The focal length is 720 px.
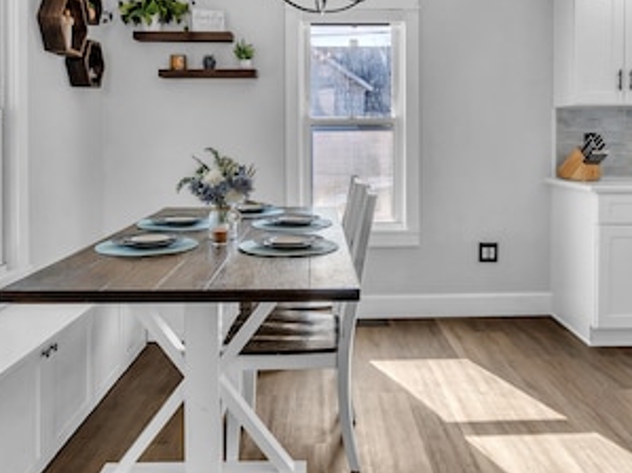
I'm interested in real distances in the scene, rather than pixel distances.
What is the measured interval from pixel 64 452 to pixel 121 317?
0.98m

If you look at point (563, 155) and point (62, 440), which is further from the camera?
point (563, 155)

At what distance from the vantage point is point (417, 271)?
475 cm

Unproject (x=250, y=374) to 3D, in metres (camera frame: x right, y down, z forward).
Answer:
(-0.27, 0.57, 3.10)

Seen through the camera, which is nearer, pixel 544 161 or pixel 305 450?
pixel 305 450

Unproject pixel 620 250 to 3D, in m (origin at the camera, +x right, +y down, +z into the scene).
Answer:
(1.72, 0.07, 4.09)

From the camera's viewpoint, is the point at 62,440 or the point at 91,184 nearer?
the point at 62,440

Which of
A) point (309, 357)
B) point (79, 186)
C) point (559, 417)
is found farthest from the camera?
point (79, 186)

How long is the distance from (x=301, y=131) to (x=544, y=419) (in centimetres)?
227

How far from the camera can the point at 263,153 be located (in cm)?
459

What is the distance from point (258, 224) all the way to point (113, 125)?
184cm

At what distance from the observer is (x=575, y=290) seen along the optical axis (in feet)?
14.4

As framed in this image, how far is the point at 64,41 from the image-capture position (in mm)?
3442

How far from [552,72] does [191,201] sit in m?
2.48

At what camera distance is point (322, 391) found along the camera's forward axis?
3.53 meters

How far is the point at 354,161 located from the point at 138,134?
139cm

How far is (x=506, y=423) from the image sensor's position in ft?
10.3

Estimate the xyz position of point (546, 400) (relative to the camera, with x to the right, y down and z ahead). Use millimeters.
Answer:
(1055, 736, 3390)

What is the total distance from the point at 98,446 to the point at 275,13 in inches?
108

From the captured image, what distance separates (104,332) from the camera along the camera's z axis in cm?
351

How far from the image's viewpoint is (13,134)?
127 inches

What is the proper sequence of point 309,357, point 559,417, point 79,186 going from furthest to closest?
point 79,186 → point 559,417 → point 309,357

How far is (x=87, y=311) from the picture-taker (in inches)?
126
